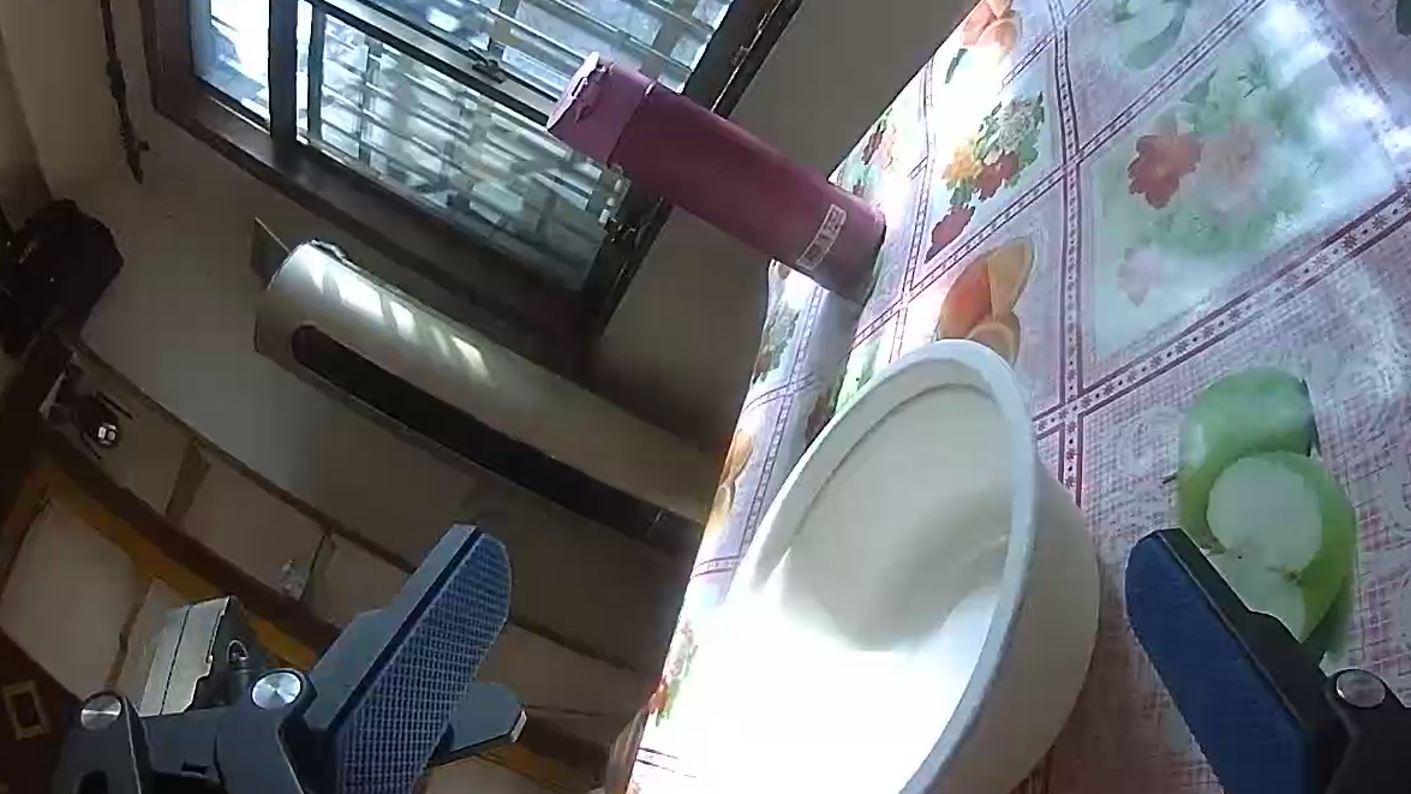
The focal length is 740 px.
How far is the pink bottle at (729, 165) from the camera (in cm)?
46.3
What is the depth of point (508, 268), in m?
2.04
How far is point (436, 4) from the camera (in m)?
1.44
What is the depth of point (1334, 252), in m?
0.14
